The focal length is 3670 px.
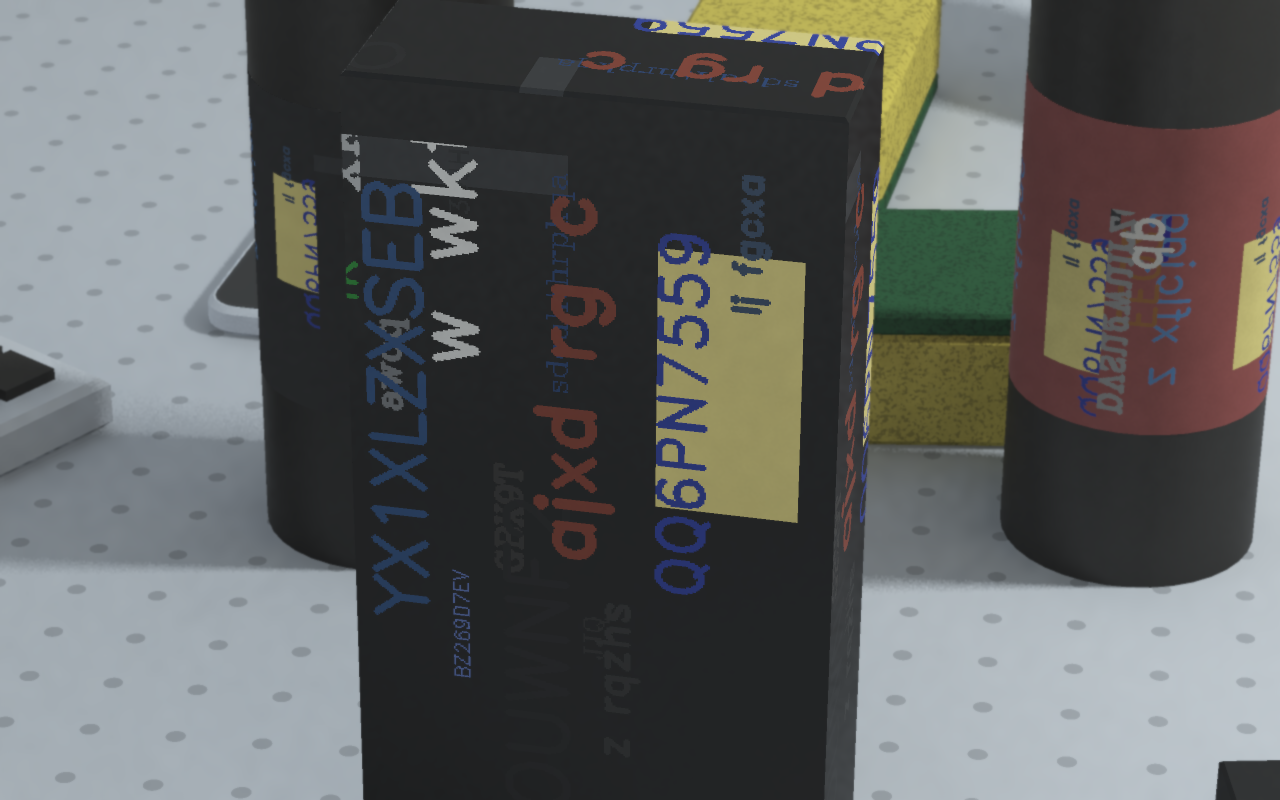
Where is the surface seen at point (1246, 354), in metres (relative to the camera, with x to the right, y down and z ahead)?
(0.137, -0.010, 0.828)

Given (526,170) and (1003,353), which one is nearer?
(526,170)

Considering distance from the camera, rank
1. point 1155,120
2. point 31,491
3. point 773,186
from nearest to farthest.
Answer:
point 773,186 < point 1155,120 < point 31,491

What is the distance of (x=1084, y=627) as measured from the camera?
831mm

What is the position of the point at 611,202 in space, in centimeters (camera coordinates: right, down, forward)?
(-0.5, -3.4, 63.9)

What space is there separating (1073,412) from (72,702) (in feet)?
0.765

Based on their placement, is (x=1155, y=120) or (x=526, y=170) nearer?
(x=526, y=170)

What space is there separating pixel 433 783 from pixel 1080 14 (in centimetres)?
22.4

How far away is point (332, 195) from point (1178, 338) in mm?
191

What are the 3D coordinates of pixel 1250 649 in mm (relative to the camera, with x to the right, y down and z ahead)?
(137, 56, 823)

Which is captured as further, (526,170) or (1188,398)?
(1188,398)

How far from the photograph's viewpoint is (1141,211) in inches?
31.64

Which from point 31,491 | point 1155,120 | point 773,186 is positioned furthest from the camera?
point 31,491

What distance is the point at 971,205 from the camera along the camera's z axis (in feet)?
3.396

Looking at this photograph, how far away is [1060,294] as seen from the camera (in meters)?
0.823

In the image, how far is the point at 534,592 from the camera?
2.229 ft

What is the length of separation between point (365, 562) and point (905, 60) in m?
0.399

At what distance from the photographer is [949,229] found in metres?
0.933

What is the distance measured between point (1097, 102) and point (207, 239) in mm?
307

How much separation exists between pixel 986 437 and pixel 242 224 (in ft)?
0.770

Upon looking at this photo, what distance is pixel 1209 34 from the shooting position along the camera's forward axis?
0.784 meters

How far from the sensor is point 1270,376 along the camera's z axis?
94.3cm

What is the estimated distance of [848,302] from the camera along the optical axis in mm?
646
